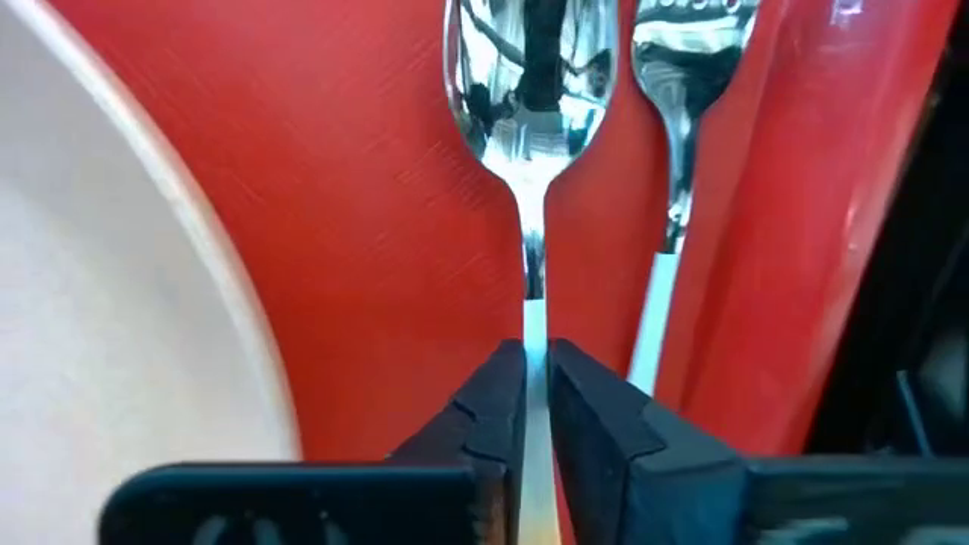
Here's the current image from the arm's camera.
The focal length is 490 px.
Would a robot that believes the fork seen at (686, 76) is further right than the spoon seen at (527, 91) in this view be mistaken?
no
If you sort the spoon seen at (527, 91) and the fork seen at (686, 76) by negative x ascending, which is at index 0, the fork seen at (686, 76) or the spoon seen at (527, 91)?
the fork
